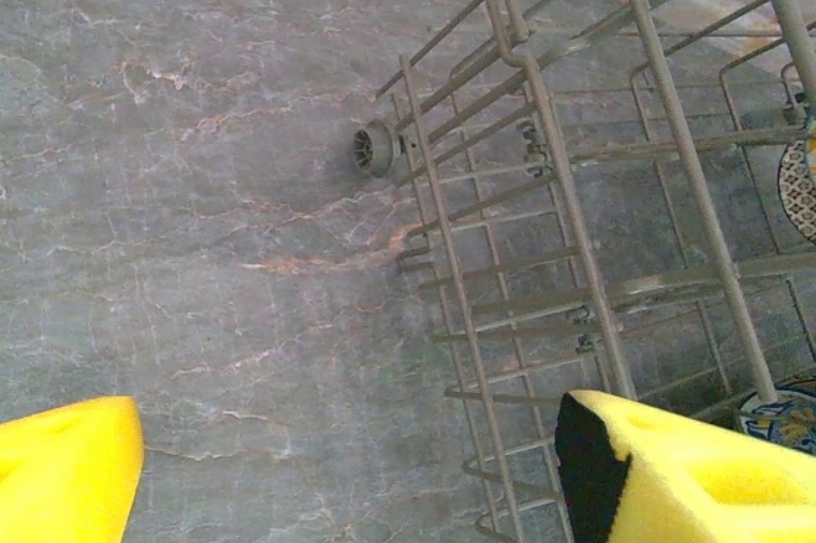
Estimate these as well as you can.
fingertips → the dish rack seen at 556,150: 153mm
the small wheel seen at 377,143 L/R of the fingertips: Right
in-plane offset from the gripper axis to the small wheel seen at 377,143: Right by 17mm / down by 39mm
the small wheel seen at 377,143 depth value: 336mm
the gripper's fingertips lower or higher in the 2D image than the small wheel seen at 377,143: Lower
